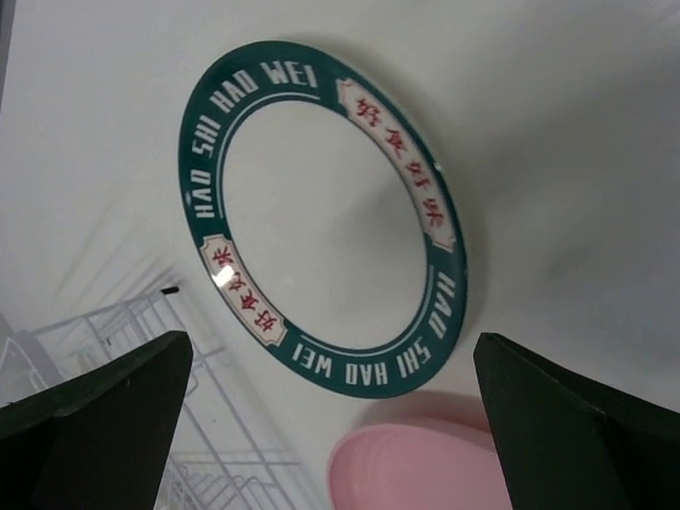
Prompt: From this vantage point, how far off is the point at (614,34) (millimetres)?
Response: 137mm.

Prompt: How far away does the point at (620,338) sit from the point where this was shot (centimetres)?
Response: 16.9cm.

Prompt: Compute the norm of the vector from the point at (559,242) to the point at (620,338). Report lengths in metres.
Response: 0.041m.

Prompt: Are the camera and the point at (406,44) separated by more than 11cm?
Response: Yep.

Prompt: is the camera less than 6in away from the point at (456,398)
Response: Nope.

